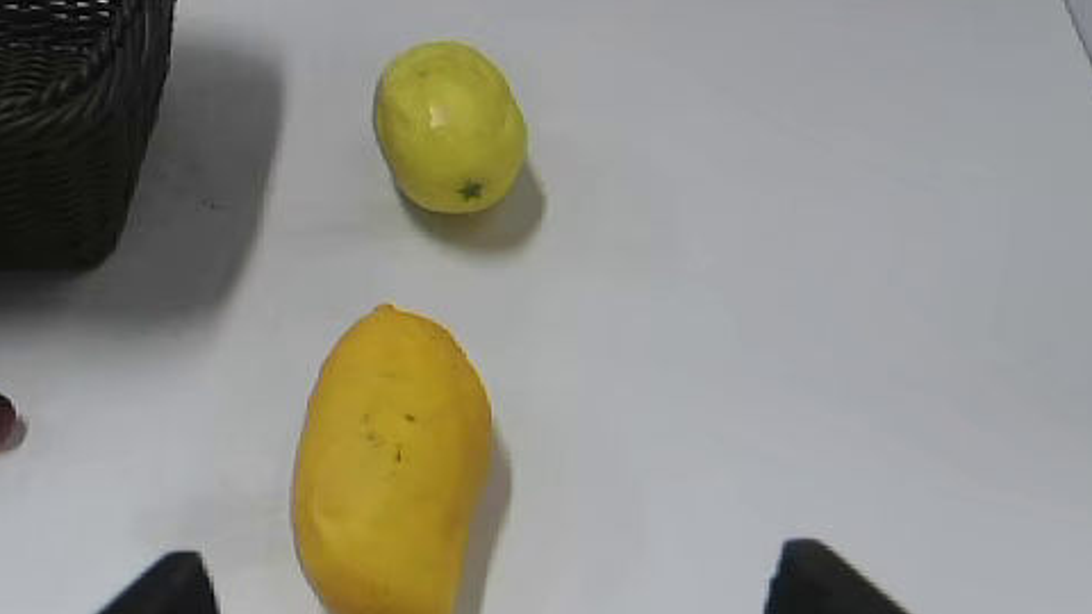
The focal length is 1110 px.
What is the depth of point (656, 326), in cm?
40.9
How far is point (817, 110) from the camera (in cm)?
48.2
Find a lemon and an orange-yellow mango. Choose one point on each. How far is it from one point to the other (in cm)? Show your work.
Lemon: at (447, 126), depth ≈ 40.2 cm
Orange-yellow mango: at (390, 469), depth ≈ 31.5 cm
Offset in the image plane ≈ 12.0 cm
Depth offset = 40.2 - 31.5 = 8.7 cm
Total distance = √(offset in the image plane² + depth offset²) = √(12.0² + 8.7²) = 14.8 cm
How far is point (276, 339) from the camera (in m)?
0.403
